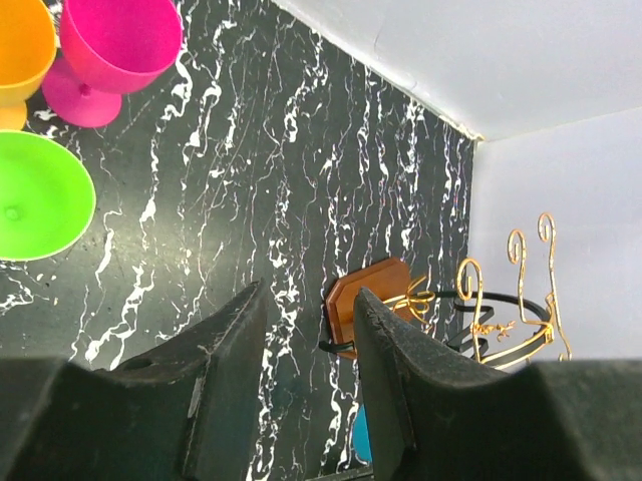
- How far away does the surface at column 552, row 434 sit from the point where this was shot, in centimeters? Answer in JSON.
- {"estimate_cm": 3.1}
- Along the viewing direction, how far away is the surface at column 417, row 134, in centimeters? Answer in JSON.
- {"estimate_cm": 80.6}
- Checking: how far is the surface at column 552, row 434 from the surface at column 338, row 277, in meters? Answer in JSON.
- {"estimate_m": 0.613}
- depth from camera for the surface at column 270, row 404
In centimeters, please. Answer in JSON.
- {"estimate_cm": 54.9}
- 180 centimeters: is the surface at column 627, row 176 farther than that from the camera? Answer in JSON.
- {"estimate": false}
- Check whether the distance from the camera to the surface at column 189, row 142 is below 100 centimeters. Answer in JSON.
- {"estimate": true}
